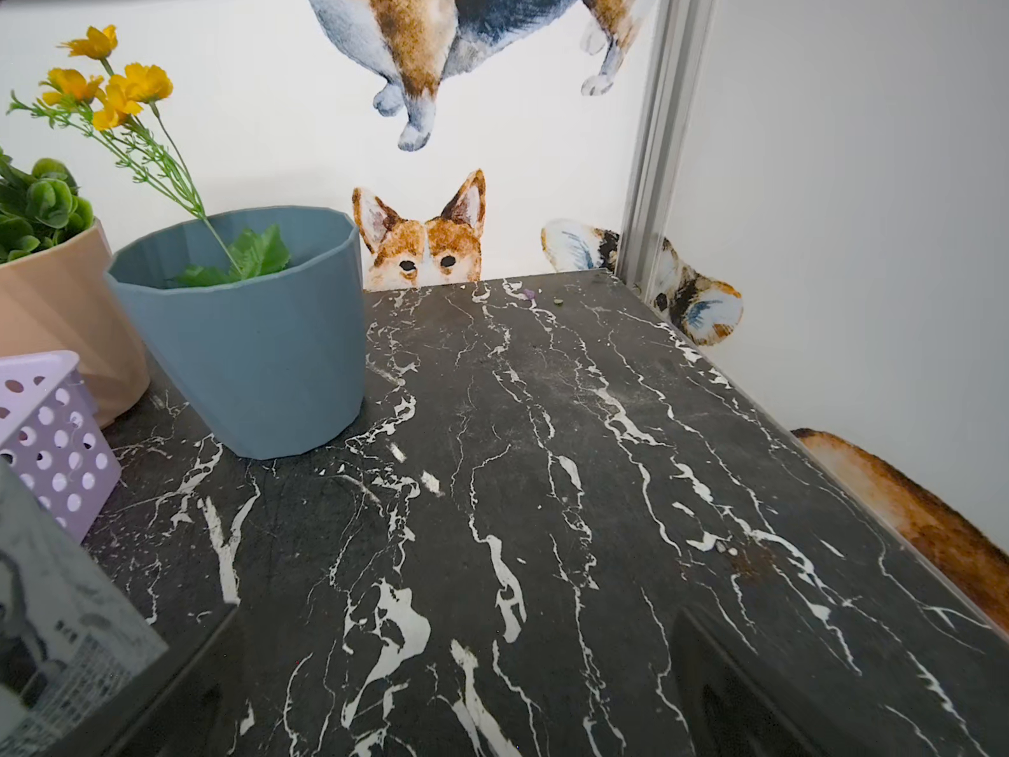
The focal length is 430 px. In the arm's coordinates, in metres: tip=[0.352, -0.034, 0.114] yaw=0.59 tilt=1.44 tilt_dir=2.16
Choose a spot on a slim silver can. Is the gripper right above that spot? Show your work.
Slim silver can: at (9, 638)
Going straight down, the gripper lands: below the image
Offset right in the image ~ -0.096 m
Offset up in the image ~ -0.005 m, ignoring height (the point only appears above the landing spot because of the viewpoint)
Image right, in the arm's axes = (cos(yaw), sin(yaw)) = (cos(0.59), sin(0.59)) = (0.831, 0.556)
Image up, in the arm's axes = (-sin(yaw), cos(yaw)) = (-0.556, 0.831)
Move = offset right * image right + offset up * image up = -0.096 * (0.831, 0.556) + (-0.005) * (-0.556, 0.831) = (-0.077, -0.058) m
Target = tip + move = (0.352, -0.034) + (-0.077, -0.058) = (0.275, -0.092) m
Length of the move = sqrt((-0.077)**2 + (-0.058)**2) = 0.096 m
Lined up (within 0.02 m)? 0.096 >= 0.02, so no
